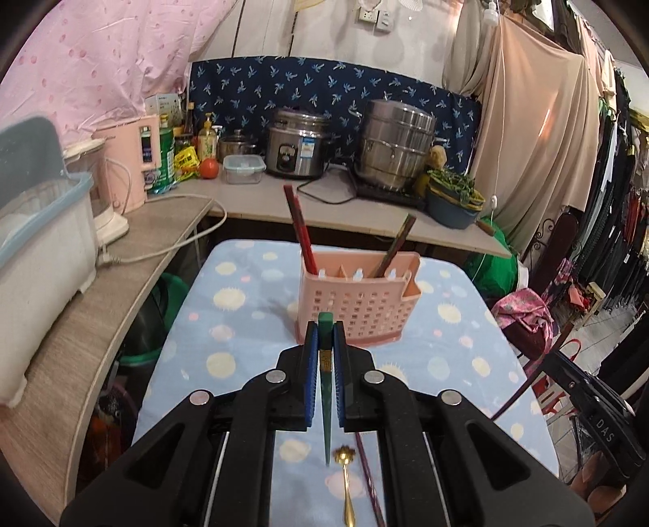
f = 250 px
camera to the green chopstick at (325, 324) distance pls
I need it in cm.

about 12.0 centimeters

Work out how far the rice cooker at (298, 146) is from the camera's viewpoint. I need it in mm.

about 821 millimeters

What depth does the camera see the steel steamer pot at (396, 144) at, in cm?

about 75.5 centimeters

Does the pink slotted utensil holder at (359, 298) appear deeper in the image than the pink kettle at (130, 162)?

nope

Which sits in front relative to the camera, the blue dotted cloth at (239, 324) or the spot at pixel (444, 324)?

the blue dotted cloth at (239, 324)

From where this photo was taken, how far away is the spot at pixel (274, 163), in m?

about 0.865 meters

